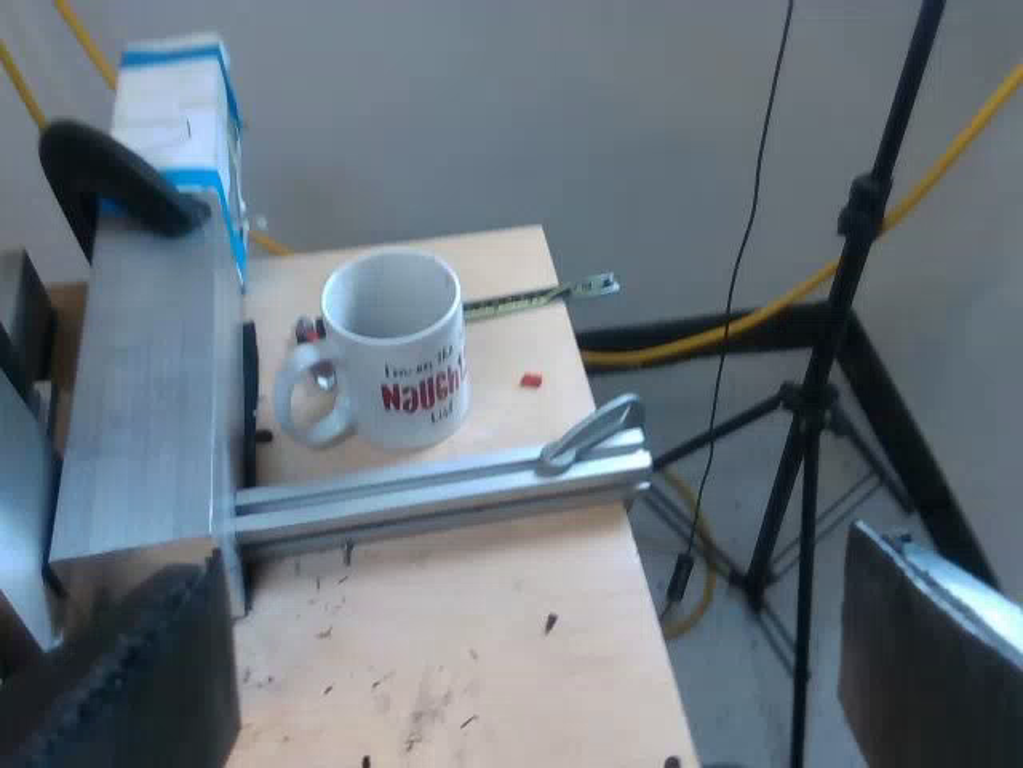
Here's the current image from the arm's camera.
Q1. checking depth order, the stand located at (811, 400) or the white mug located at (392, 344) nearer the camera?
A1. white mug

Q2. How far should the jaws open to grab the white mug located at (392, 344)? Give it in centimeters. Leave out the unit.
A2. 9.8

